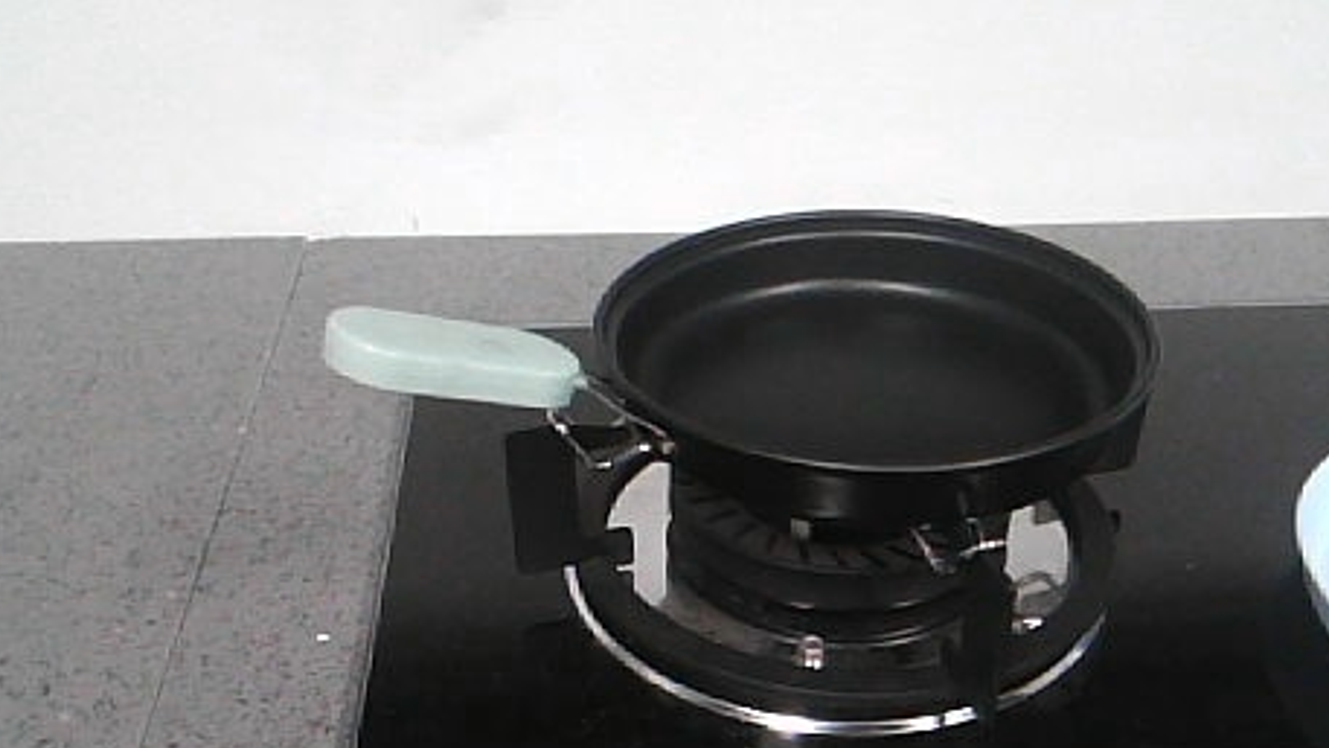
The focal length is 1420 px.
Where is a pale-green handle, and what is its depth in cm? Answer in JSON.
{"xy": [391, 350], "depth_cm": 34.1}
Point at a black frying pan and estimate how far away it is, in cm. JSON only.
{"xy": [870, 371], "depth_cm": 46.3}
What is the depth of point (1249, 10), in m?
0.648
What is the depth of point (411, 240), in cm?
67.2
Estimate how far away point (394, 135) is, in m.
0.645
